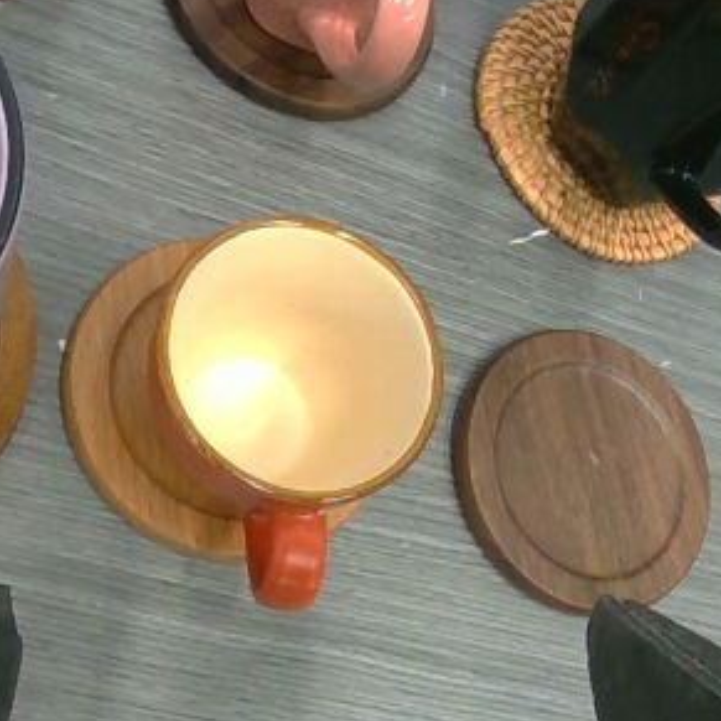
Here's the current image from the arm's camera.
If the black cup at <719, 40> were shoved straight toward the tiny orange cup at <296, 343>, which way would it slide in the camera's view, right or left? -> left
If the arm must stay on the far side of the black cup at <719, 40> from the tiny orange cup at <296, 343>, which side of the black cup at <719, 40> should it be on, left or right? -> right
Should a planner that only sees the left half of the picture be able to grasp the light wooden coaster at <107, 410>? -> yes
